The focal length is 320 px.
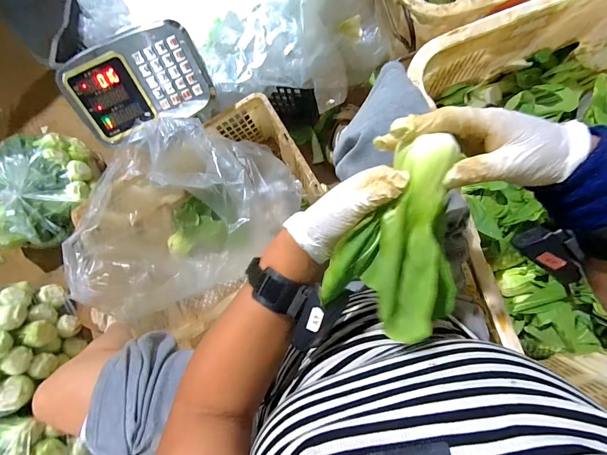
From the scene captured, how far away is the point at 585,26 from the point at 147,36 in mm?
761

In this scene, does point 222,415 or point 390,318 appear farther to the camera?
point 222,415

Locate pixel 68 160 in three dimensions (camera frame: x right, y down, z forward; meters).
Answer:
(-0.613, -0.174, 0.833)

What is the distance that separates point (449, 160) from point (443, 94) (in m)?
0.490

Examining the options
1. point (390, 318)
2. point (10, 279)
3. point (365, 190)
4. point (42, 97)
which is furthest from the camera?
point (42, 97)

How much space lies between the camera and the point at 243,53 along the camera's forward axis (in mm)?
626

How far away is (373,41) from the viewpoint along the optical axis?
66.8 centimetres

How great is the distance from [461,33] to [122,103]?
0.582m

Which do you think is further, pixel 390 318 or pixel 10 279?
pixel 10 279

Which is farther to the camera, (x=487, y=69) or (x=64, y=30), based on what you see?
(x=64, y=30)

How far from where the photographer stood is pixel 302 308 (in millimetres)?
317

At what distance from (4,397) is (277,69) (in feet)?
3.104

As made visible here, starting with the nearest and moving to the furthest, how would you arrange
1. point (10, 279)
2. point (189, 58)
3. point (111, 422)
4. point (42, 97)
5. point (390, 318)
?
point (390, 318) < point (111, 422) < point (189, 58) < point (10, 279) < point (42, 97)

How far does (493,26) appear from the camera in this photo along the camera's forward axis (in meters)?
0.490

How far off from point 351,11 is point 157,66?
0.392 meters

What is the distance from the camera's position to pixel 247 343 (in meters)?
0.319

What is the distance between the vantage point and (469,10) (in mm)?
506

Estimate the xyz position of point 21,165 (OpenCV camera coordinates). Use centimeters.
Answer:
(-67.3, -14.9, 76.2)

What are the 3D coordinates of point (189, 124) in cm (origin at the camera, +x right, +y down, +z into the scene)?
(-18.1, -16.3, 50.6)

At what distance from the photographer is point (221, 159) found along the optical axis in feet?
1.731

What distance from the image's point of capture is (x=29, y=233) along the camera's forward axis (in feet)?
2.591

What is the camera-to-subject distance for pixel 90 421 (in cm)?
42.2

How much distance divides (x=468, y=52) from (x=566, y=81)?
0.249 metres
